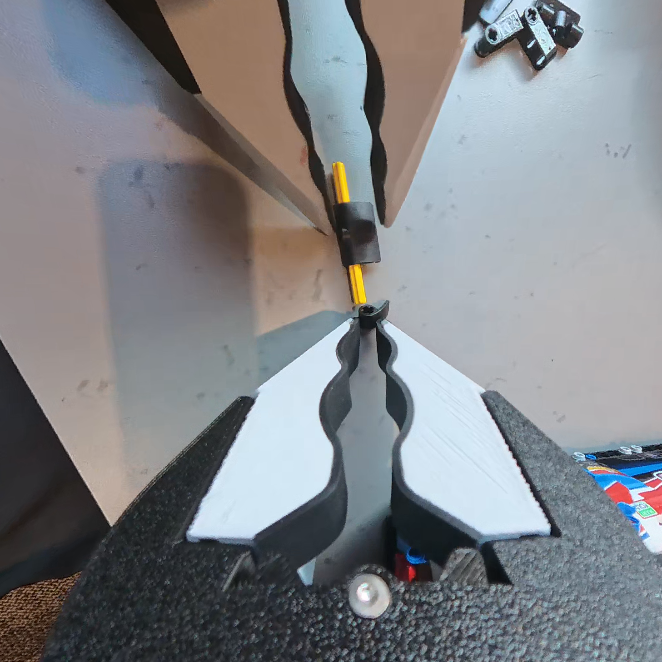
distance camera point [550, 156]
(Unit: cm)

17.3cm

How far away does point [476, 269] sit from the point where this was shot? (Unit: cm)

16.6cm

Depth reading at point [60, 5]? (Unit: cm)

13.8cm

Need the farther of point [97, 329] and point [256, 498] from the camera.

point [97, 329]

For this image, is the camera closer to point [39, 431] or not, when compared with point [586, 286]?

nope

